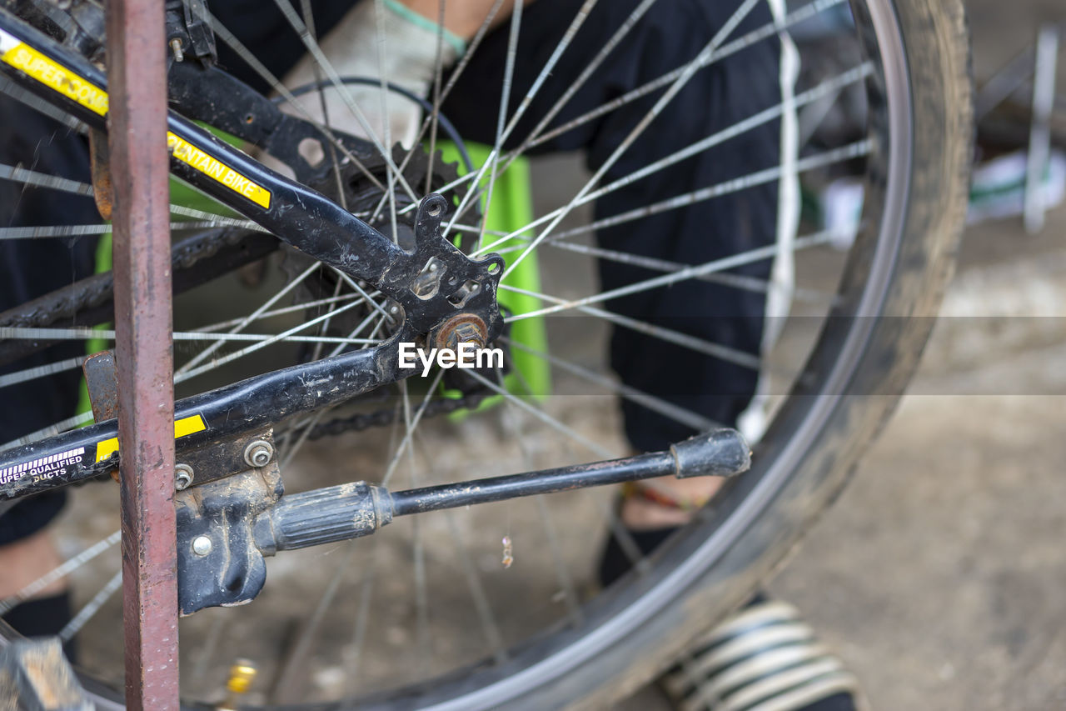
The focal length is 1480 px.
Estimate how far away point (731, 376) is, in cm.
93.4
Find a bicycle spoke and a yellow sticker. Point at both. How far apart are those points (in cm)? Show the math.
Bicycle spoke: pixel (701, 145), depth ≈ 83.3 cm
Yellow sticker: pixel (178, 433), depth ≈ 67.2 cm
Gap in the image plane ≈ 29.9 cm
Depth gap = 83.3 - 67.2 = 16.1 cm
Total distance = √(gap in the image plane² + depth gap²) = √(29.9² + 16.1²) = 34.0 cm
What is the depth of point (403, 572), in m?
1.063
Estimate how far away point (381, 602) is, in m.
1.032
